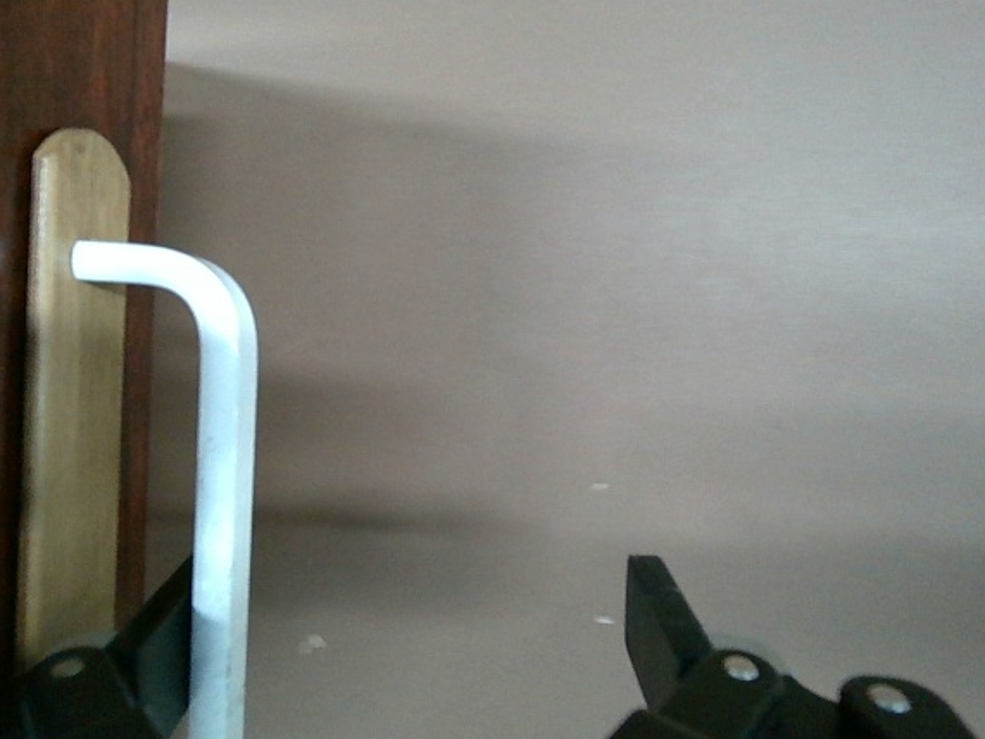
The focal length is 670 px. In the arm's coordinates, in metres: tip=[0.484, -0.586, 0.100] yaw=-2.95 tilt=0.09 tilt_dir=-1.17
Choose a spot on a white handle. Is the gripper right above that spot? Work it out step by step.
White handle: at (218, 304)
Going straight down, the gripper lands at: (451, 489)
Error right in the image: about -0.035 m
Error up in the image: about 0.069 m
Image right, in the arm's axes = (cos(yaw), sin(yaw)) = (cos(-2.95), sin(-2.95)) = (-0.982, -0.190)
Image up, in the arm's axes = (-sin(yaw), cos(yaw)) = (0.190, -0.982)
Move = error right * image right + error up * image up = -0.035 * (-0.982, -0.190) + 0.069 * (0.190, -0.982) = (0.047, -0.061) m
New position = tip + move = (0.484, -0.586) + (0.047, -0.061) = (0.531, -0.647) m
Distance to move = sqrt(0.047^2 + (-0.061)^2) = 0.077 m
Lined up (within 0.02 m)? 0.077 >= 0.02, so no
